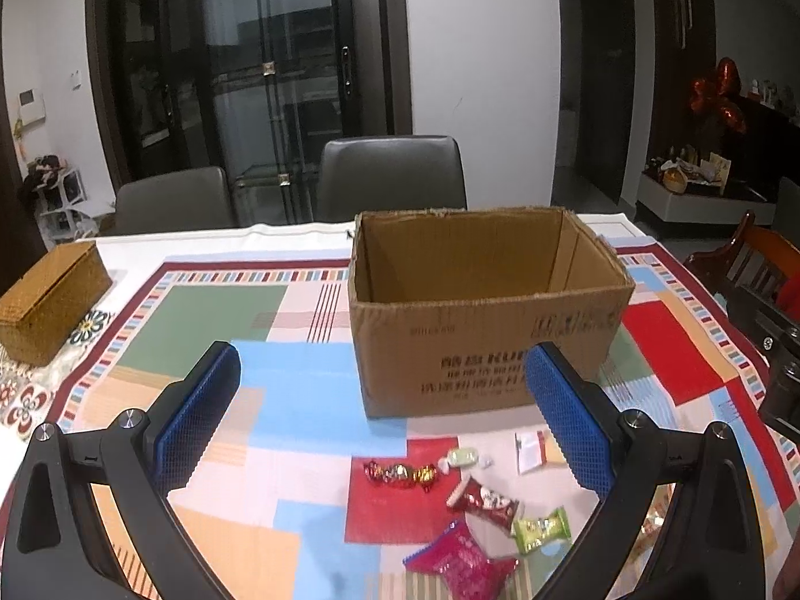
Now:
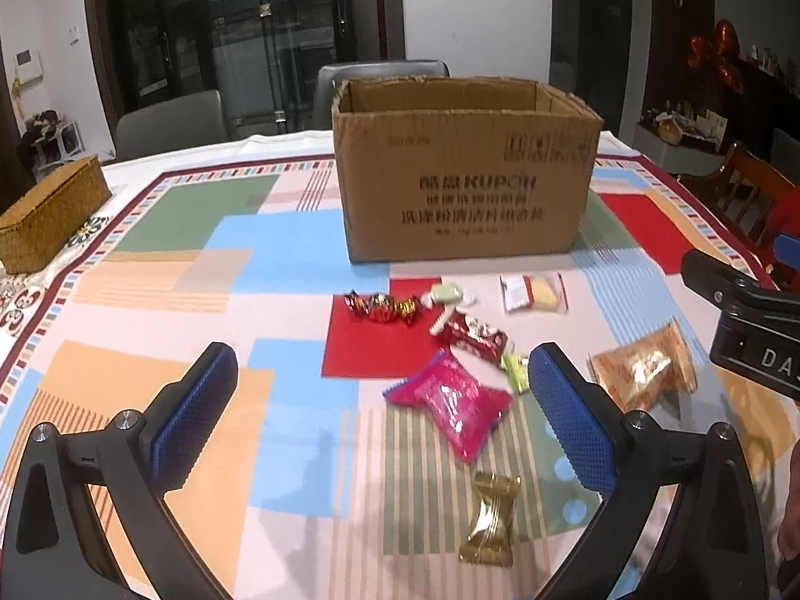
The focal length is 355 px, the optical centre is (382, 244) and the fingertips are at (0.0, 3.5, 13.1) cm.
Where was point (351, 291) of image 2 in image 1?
[370, 458]
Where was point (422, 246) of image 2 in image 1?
[439, 405]
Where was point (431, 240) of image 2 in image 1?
[449, 401]
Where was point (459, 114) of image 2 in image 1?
[488, 305]
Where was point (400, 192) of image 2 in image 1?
[420, 370]
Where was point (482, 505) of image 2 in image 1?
out of view
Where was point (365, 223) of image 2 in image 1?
[383, 394]
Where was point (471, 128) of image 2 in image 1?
[499, 316]
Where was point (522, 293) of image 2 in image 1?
[535, 454]
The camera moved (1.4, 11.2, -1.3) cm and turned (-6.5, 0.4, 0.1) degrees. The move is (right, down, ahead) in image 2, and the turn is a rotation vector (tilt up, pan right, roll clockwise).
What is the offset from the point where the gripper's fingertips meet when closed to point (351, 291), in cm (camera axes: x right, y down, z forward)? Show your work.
In image 1: (370, 458)
Lens distortion: too large to triangulate
Depth by eye ≈ 28.9 cm
Right of the camera = (x − centre x) × depth ÷ focal length = (351 − 382) × 28.9 ÷ 355 = -2.5 cm
Down from the camera = (y − centre y) × depth ÷ focal length = (291 − 244) × 28.9 ÷ 355 = 3.8 cm
From the fingertips = (right, down, depth) − fingertips = (-2.5, 3.8, 28.9) − (0.0, 3.5, 13.1) = (-2.5, 0.3, 15.8) cm
If I closed now, would that point be between the fingertips? no
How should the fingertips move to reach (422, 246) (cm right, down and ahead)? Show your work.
In image 1: (439, 405)
Lens distortion: too large to triangulate
Depth by eye ≈ 32.8 cm
Right of the camera = (x − centre x) × depth ÷ focal length = (422 − 382) × 32.8 ÷ 355 = 3.7 cm
Down from the camera = (y − centre y) × depth ÷ focal length = (246 − 244) × 32.8 ÷ 355 = 0.2 cm
From the fingertips = (right, down, depth) − fingertips = (3.7, 0.2, 32.8) − (0.0, 3.5, 13.1) = (3.7, -3.3, 19.7) cm
If I closed now, would that point be between the fingertips? no
